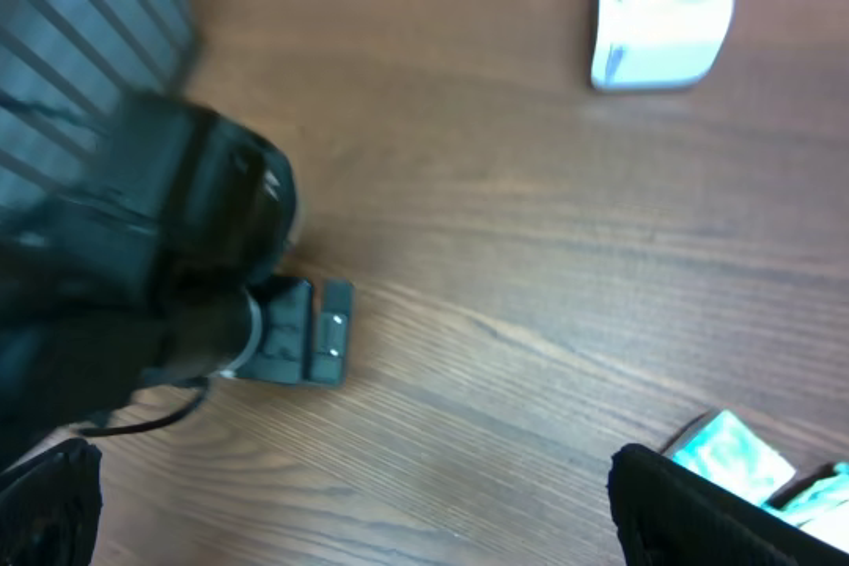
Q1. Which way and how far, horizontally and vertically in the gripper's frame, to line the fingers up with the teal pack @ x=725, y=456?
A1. 228 mm to the right, then 165 mm down

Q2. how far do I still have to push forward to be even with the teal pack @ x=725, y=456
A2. about 176 mm

